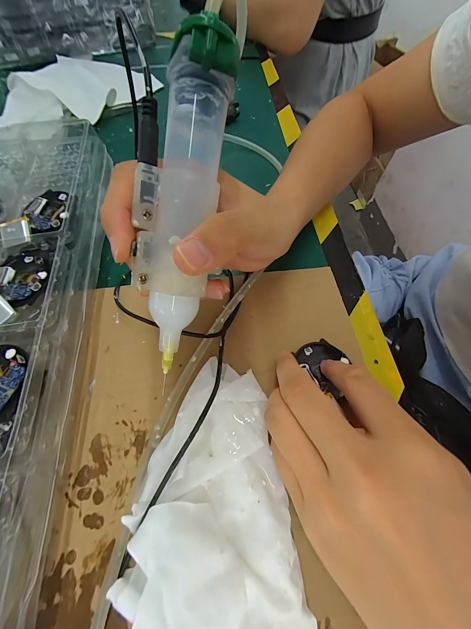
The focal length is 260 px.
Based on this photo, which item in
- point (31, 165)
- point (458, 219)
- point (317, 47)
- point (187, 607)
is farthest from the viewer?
point (458, 219)

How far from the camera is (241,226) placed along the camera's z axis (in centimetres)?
11.4

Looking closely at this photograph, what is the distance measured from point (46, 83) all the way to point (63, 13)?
7.24 inches

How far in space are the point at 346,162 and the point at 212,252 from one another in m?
0.223

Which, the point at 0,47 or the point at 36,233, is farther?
the point at 0,47

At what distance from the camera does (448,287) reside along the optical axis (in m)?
0.326

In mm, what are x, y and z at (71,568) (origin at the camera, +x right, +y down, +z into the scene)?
(-86, 133, 136)

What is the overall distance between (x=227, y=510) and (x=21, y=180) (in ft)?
0.991

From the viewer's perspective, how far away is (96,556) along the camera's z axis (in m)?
0.139

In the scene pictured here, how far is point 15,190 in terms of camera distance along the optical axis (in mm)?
218

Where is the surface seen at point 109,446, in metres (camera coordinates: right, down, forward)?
(-0.080, 0.083, 0.163)

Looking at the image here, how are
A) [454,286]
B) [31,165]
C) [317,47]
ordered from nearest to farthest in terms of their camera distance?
[31,165], [454,286], [317,47]

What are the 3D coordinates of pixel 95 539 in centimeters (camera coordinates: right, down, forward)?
(-7.7, 12.2, 14.2)

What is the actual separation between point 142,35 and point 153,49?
0.024 m

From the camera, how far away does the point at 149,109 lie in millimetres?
106

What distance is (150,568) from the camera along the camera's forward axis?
11.7cm

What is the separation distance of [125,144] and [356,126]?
0.875ft

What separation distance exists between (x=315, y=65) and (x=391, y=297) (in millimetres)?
546

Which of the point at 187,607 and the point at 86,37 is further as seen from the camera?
the point at 86,37

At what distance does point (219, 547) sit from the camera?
124 mm

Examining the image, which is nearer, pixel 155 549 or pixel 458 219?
pixel 155 549

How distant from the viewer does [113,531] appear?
0.468 feet

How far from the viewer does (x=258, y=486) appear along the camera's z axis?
0.460 feet
